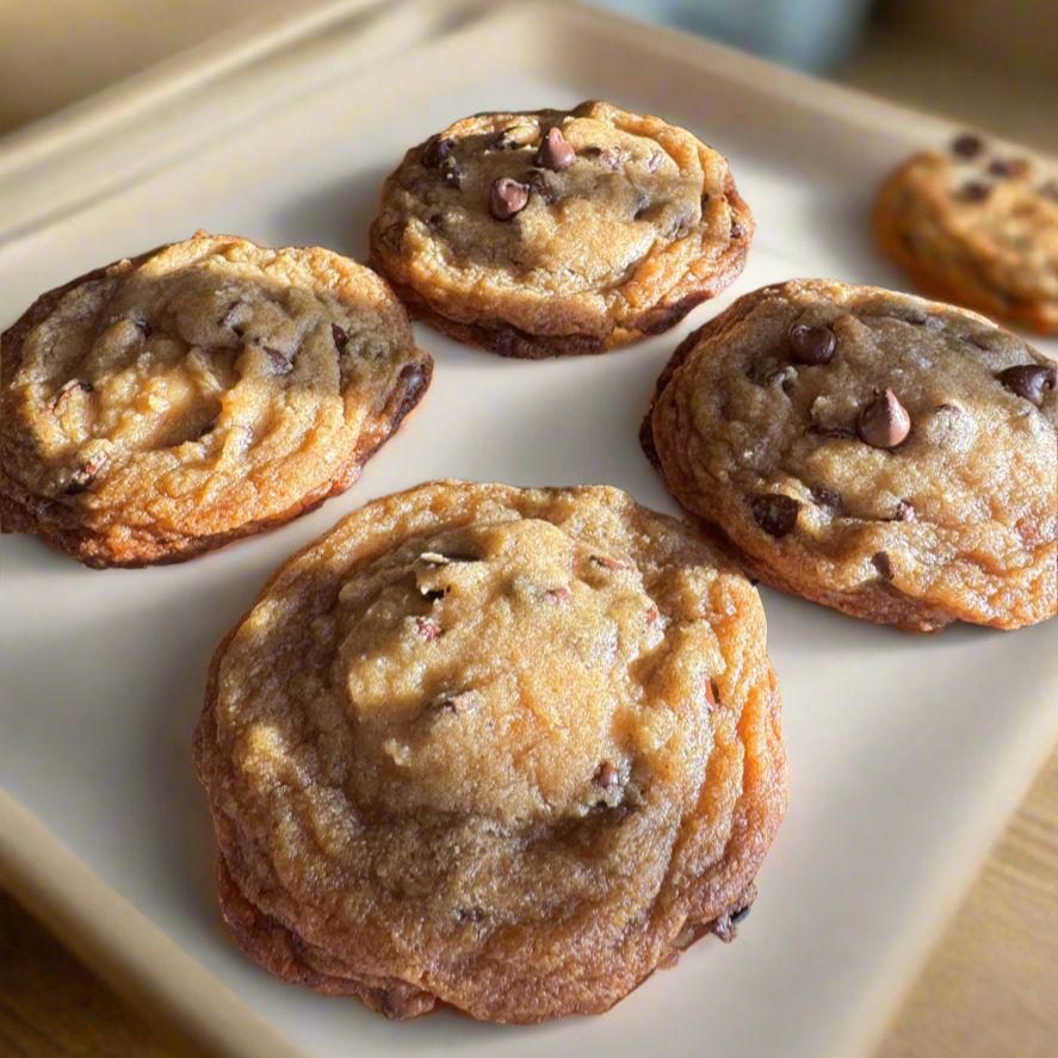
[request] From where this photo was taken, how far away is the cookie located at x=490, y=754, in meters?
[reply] It's roughly 0.232 meters from the lens.
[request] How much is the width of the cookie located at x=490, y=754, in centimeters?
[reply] Just about 8.1 centimeters.
